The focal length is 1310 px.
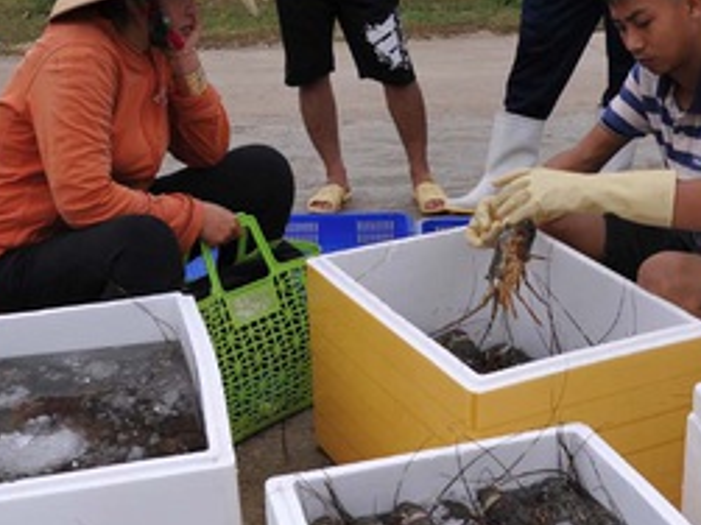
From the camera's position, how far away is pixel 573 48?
423cm

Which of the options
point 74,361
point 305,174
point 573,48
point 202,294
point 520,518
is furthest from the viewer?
point 305,174

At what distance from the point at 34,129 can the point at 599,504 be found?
1500mm

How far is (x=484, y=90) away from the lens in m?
6.99

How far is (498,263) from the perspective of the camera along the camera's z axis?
2902 millimetres

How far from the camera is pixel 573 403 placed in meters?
2.30

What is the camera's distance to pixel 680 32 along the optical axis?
263cm

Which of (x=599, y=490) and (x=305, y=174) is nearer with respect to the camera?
(x=599, y=490)

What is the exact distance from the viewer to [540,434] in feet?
6.82

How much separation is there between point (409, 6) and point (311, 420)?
740 cm

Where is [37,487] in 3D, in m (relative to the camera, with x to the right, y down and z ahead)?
(-0.47, 0.34, 2.00)

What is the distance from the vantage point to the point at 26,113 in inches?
113

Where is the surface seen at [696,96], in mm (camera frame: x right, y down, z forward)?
(734, -353, 2760)

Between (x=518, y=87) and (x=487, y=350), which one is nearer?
(x=487, y=350)

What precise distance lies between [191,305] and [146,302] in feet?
0.41

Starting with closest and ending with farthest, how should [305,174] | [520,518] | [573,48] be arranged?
1. [520,518]
2. [573,48]
3. [305,174]

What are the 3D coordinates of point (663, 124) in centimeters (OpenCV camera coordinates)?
(70, -31, 292)

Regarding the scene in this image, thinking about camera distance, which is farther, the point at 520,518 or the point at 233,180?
the point at 233,180

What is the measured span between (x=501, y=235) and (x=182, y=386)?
783mm

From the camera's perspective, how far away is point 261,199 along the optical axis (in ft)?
11.1

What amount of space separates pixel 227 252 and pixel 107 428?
1.02m

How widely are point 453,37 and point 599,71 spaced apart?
1817 mm

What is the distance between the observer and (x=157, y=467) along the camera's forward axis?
203cm
